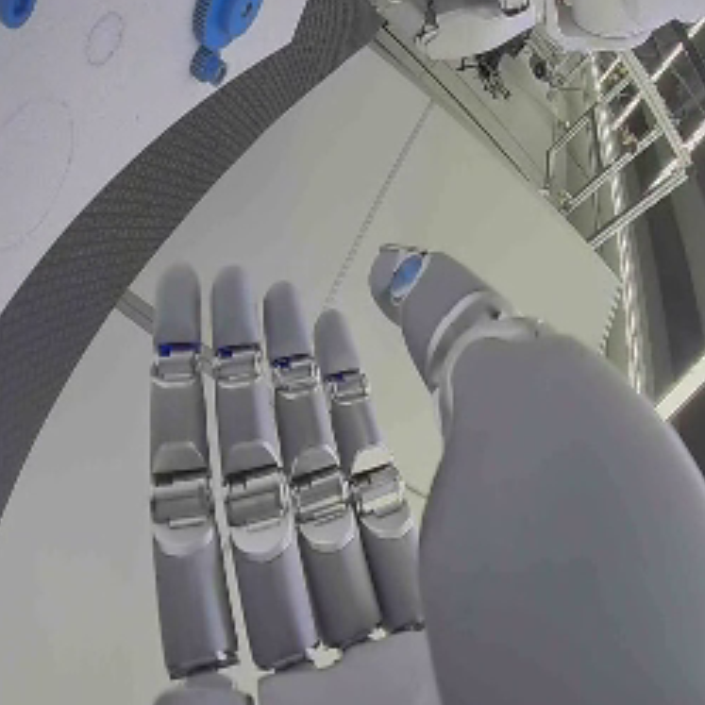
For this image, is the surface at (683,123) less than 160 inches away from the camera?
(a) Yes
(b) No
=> (a) Yes
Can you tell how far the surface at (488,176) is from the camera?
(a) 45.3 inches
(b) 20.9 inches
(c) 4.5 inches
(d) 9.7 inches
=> (a) 45.3 inches
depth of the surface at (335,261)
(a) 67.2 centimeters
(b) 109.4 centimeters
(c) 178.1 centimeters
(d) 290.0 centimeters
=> (b) 109.4 centimeters
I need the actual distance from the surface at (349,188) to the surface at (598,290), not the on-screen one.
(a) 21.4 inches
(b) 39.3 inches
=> (b) 39.3 inches
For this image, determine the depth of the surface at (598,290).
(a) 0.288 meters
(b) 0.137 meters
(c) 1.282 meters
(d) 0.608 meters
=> (c) 1.282 meters
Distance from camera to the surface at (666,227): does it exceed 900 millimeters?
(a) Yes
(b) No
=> (a) Yes
